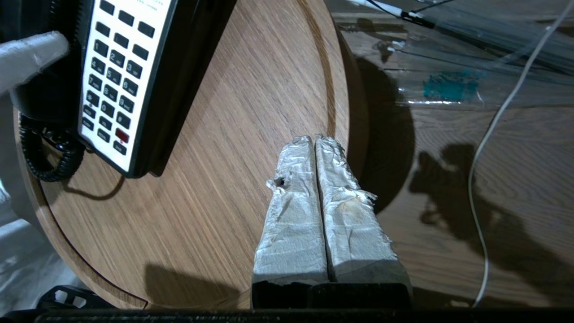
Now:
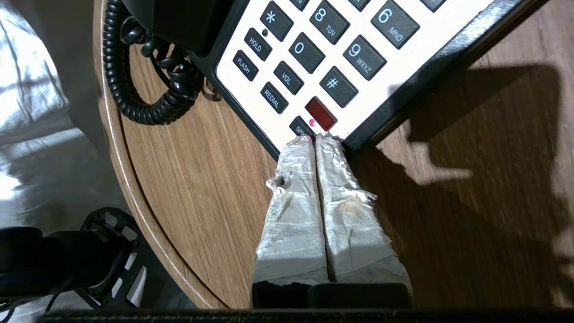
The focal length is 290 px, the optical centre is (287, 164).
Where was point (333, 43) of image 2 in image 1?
[114, 101]
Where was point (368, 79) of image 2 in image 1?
[131, 112]
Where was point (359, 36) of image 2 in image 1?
[121, 95]
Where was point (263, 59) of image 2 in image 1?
[93, 117]
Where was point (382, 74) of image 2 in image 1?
[134, 108]
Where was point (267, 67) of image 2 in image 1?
[96, 121]
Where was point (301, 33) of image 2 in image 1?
[103, 101]
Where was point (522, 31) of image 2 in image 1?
[204, 75]
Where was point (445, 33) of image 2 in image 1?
[144, 85]
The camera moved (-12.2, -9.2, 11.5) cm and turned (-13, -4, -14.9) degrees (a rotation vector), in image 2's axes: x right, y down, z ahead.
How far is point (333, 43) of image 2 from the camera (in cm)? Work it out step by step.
In image 1: (114, 101)
Lens distortion: small
Without the rotation = (114, 101) rotated by (13, 4, 14.9) degrees = (157, -12)
Shift in x = 157 − 333 = -176 px
Pixels from centre = 157 − 287 = -130 px
Depth = (focal length × move right − pixels from centre × move ahead) ÷ shift = (290 × (-12.2) − (-130) × 11.5) ÷ (-176) = (-3538 − (-1495)) ÷ (-176) = -2043 ÷ (-176) = 11.6 cm
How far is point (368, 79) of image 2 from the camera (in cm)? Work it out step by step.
In image 1: (131, 112)
Lens distortion: small
Without the rotation = (131, 112) rotated by (13, 4, 14.9) degrees = (172, 5)
Shift in x = 172 − 368 = -196 px
Pixels from centre = 172 − 287 = -115 px
Depth = (focal length × move right − pixels from centre × move ahead) ÷ shift = (290 × (-12.2) − (-115) × 11.5) ÷ (-196) = (-3538 − (-1322.5)) ÷ (-196) = -2215.5 ÷ (-196) = 11.3 cm
